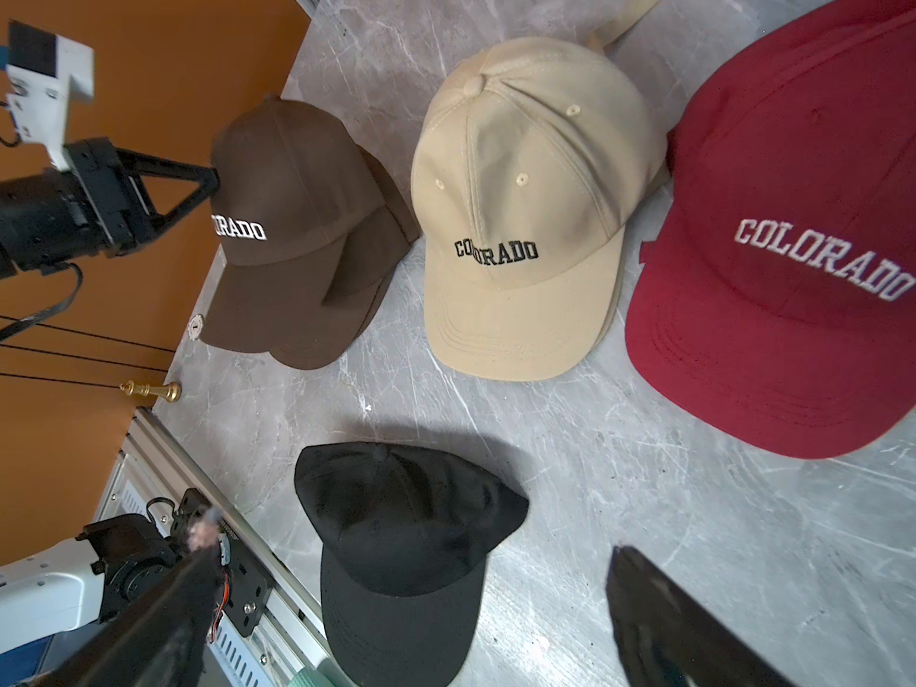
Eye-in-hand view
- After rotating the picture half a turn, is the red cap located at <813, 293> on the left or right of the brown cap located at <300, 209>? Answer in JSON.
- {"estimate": "left"}
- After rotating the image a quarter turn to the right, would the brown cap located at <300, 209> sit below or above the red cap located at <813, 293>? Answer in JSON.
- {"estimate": "above"}
